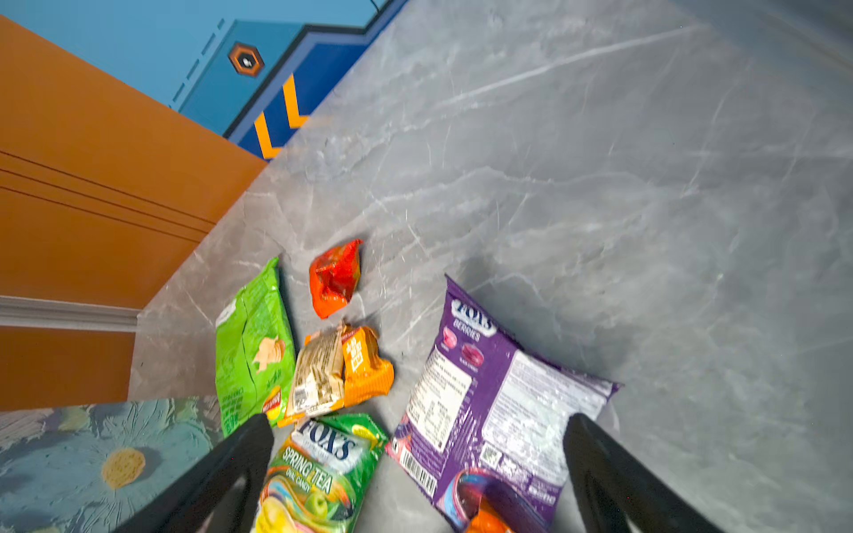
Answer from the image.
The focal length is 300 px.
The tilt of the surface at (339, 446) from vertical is 46°.
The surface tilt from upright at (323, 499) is 66°.
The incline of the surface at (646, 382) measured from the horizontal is 0°.
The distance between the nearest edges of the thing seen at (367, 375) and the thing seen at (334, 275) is 2 centimeters.
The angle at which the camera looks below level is 55°.
